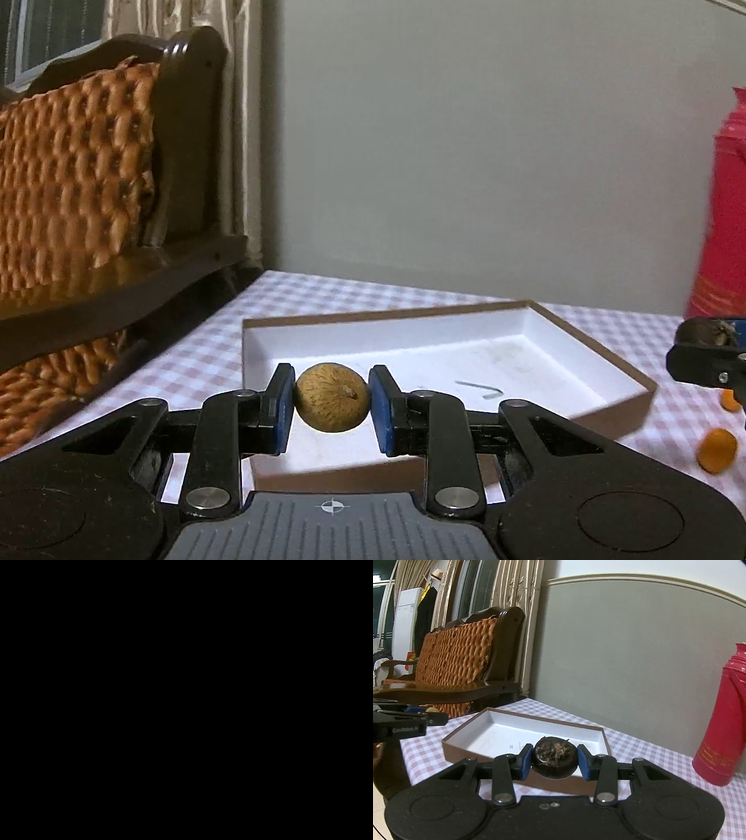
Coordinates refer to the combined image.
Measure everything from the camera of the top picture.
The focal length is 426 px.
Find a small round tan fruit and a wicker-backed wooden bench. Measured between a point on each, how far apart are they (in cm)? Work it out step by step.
Small round tan fruit: pixel (331, 396), depth ≈ 13.3 cm
Wicker-backed wooden bench: pixel (31, 186), depth ≈ 61.4 cm
Difference in the image plane ≈ 57.6 cm
Depth difference = 61.4 - 13.3 = 48.1 cm
Total distance = sqrt(difference in the image plane^2 + depth difference^2) = sqrt(57.6^2 + 48.1^2) = 75.0 cm
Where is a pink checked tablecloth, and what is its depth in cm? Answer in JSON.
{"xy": [219, 334], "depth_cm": 46.8}
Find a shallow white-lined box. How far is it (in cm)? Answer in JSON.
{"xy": [584, 352], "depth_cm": 37.0}
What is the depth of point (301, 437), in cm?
30.2
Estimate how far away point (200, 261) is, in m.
0.542
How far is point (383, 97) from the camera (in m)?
0.614
